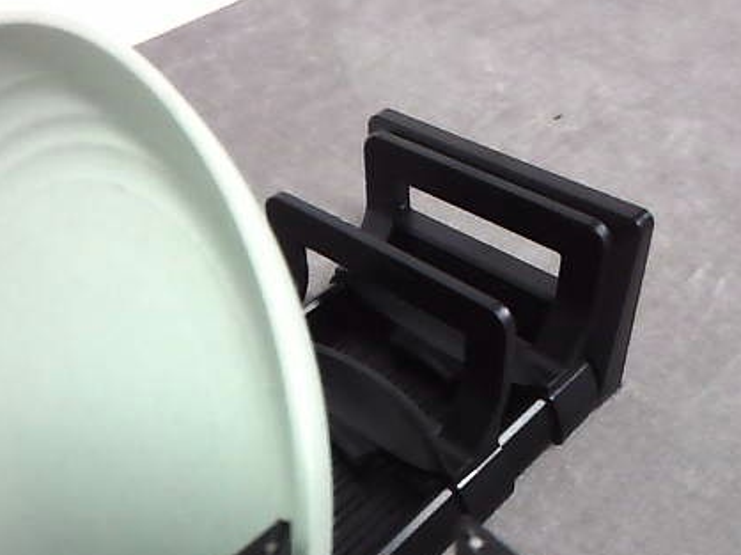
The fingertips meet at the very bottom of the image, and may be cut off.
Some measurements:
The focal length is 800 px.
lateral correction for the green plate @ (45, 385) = Left
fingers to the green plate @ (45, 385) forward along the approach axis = 0.067 meters
